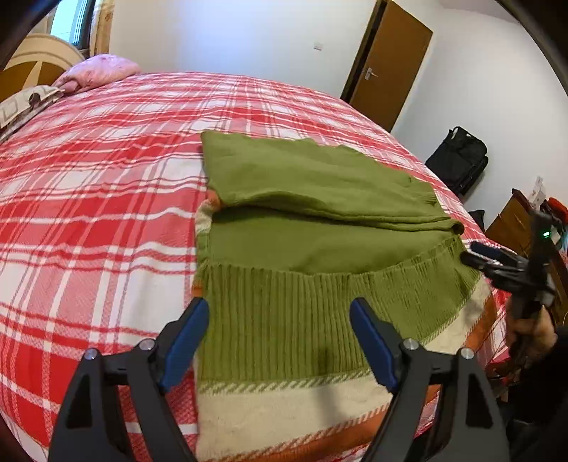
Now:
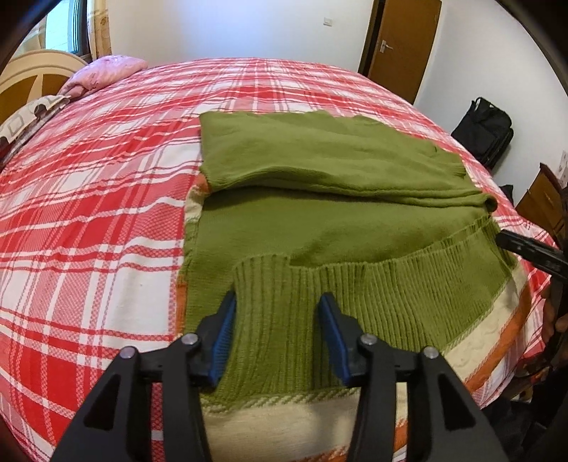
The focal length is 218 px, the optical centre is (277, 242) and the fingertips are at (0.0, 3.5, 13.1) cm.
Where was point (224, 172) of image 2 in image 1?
[232, 191]
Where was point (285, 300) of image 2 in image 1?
[287, 302]
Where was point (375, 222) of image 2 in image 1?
[357, 242]
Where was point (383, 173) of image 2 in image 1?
[364, 201]
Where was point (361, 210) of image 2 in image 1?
[345, 231]
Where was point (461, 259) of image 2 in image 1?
[429, 274]
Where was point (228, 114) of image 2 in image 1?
[225, 135]
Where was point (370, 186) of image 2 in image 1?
[352, 211]
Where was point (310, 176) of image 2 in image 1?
[304, 201]
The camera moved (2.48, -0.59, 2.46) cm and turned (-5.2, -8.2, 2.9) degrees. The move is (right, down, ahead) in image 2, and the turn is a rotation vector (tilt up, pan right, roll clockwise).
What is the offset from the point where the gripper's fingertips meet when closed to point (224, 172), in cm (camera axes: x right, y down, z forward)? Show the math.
In image 1: (232, 191)
Lens distortion: small
Without the rotation = (232, 191) rotated by (5.2, 8.2, -2.9) degrees = (260, 172)
Shift in x = 260 − 224 = 36 px
Pixels from centre = 260 − 277 = -17 px
Depth = (focal length × move right − pixels from centre × move ahead) ÷ shift = (218 × 2.48 − (-17) × 2.46) ÷ 36 = (540.64 − (-41.82)) ÷ 36 = 582.46 ÷ 36 = 16.2 cm
Right of the camera ≈ -4.2 cm
Down from the camera ≈ -5.5 cm
Offset = (right, down, depth) − fingertips = (-4.2, -5.5, 16.2) − (0.0, 3.5, 13.1) = (-4.2, -9.0, 3.1) cm
Between the fingers? no
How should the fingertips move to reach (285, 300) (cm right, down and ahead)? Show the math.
In image 1: (287, 302)
Lens distortion: small
Without the rotation = (287, 302) rotated by (5.2, 8.2, -2.9) degrees = (321, 281)
Shift in x = 321 − 285 = 36 px
Pixels from centre = 321 − 277 = 44 px
Depth = (focal length × move right − pixels from centre × move ahead) ÷ shift = (218 × 2.48 − 44 × 2.46) ÷ 36 = (540.64 − 108.24) ÷ 36 = 432.4 ÷ 36 = 12.0 cm
Right of the camera = (x − centre x) × depth ÷ focal length = (285 − 277) × 12.0 ÷ 218 = 0.4 cm
Down from the camera = (y − centre y) × depth ÷ focal length = (300 − 242) × 12.0 ÷ 218 = 3.2 cm
Offset = (right, down, depth) − fingertips = (0.4, 3.2, 12.0) − (0.0, 3.5, 13.1) = (0.4, -0.3, -1.1) cm
Between the fingers? yes
